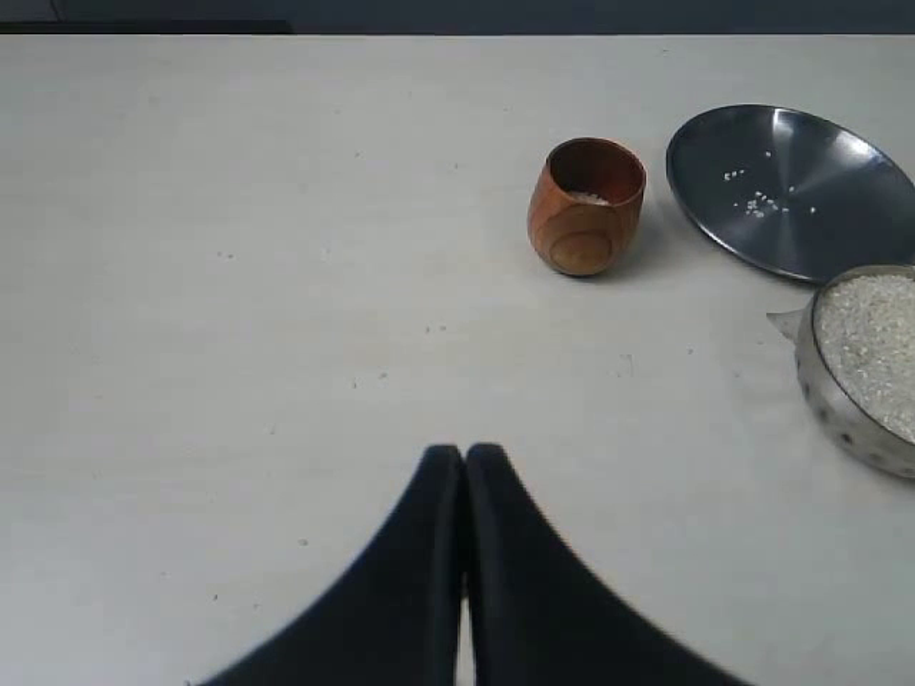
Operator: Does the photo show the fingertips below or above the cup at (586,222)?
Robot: Below.
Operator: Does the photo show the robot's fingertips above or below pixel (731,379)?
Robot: Below.
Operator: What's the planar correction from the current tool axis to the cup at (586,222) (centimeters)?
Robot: Right 8.2 centimeters, down 3.2 centimeters.
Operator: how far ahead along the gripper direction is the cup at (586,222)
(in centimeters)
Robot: About 34.0 centimeters.
